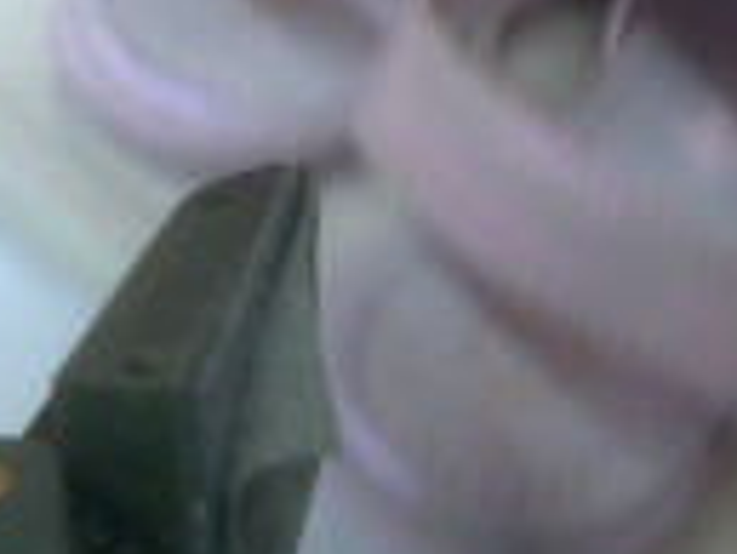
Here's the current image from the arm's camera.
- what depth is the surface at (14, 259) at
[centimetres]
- approximately 18.7 centimetres
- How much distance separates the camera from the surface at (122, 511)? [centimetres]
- approximately 7.3 centimetres
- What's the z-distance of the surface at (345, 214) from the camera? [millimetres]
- approximately 194 millimetres
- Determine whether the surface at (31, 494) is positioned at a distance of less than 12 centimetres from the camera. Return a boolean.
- true
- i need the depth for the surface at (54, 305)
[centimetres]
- approximately 18.3 centimetres
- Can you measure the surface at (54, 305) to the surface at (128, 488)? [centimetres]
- approximately 11.6 centimetres
